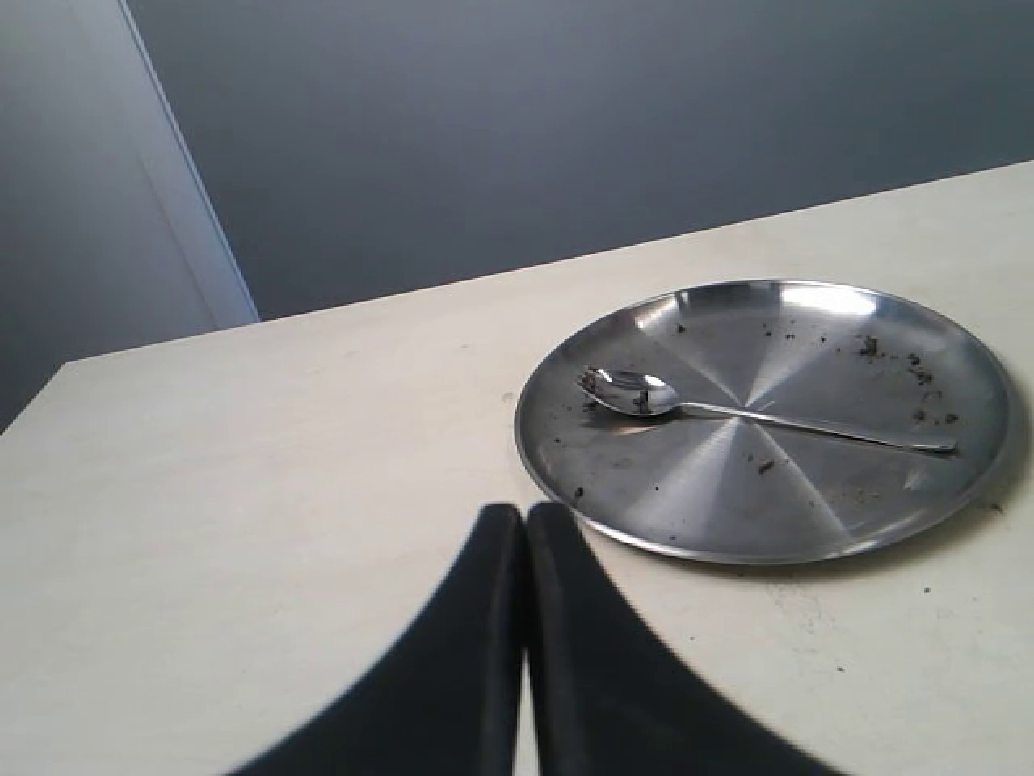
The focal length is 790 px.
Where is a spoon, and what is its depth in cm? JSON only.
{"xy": [634, 395], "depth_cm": 48.7}
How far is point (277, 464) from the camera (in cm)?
53.0
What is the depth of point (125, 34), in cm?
94.9
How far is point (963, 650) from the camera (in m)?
0.314
